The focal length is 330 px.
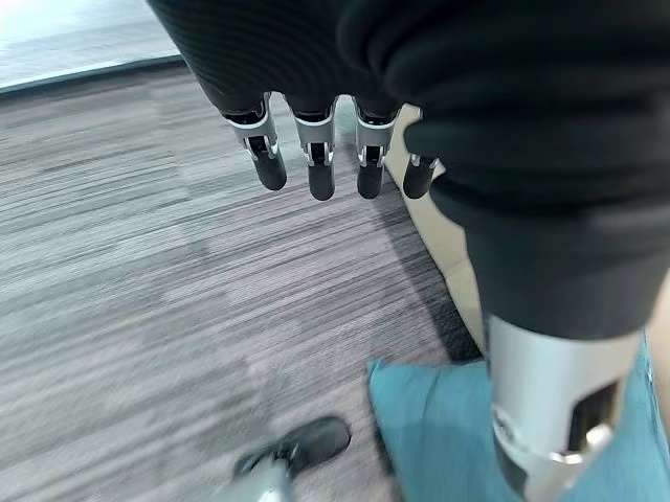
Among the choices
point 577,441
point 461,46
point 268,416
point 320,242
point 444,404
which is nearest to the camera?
point 461,46

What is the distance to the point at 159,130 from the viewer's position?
0.715 m

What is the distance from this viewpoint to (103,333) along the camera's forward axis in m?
0.554

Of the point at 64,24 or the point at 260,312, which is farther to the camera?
the point at 64,24

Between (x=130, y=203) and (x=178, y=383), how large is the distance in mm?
365

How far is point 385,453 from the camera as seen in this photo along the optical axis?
0.558 metres

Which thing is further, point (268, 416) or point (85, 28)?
point (85, 28)

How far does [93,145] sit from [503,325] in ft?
2.816

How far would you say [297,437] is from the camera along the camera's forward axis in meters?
0.532

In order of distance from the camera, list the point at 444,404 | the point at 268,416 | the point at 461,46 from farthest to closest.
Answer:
the point at 268,416
the point at 444,404
the point at 461,46

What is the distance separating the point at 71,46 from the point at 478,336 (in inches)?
41.63

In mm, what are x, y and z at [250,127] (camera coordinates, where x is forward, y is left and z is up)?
(137, 38, 60)

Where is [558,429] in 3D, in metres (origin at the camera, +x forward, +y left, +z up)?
(0.075, -0.050, -0.037)

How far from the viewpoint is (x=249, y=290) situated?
2.031ft

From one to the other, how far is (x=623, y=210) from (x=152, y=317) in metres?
0.653

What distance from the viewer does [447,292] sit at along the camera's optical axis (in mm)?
678

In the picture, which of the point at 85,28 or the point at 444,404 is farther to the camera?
the point at 85,28

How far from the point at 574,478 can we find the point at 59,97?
1.000 meters

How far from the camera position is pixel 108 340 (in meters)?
0.552

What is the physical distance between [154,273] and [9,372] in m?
0.254

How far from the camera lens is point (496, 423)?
89 mm

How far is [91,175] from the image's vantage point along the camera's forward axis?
65.4cm

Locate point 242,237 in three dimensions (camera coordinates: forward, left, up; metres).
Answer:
(0.656, 0.200, 0.064)
